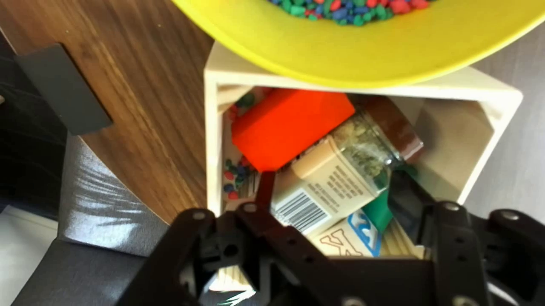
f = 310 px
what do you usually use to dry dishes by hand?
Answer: a dish towel
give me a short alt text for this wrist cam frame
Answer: Black gripper over a bin of mixed items
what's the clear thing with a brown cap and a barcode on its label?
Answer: a jar
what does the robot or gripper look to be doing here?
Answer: It seems to be reaching into a pale bin to pick up or place an item.
From the camera's point of view, is the container located at (x=330, y=183) more than 40 centimetres away? Reply YES or NO.
Answer: NO
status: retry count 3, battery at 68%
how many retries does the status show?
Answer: The status shows 3 retries.
Is the spot located at (x=340, y=242) more than 42 centimetres from where the picture was taken? Reply YES or NO.
Answer: NO
